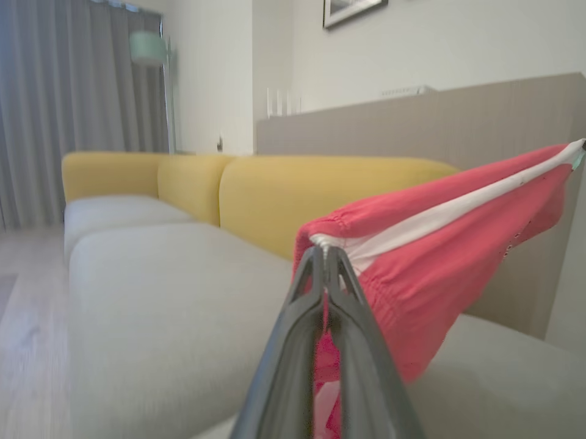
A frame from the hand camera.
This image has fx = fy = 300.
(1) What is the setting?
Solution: It is a living room with a yellow and light grey sofa.
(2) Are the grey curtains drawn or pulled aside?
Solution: drawn
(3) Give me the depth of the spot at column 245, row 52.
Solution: about 1815 mm
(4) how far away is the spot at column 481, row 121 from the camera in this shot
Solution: about 793 mm
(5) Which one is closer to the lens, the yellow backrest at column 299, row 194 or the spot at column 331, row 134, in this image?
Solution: the yellow backrest at column 299, row 194
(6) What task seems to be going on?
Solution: handling a red and white garment
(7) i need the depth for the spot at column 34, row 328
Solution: about 1196 mm
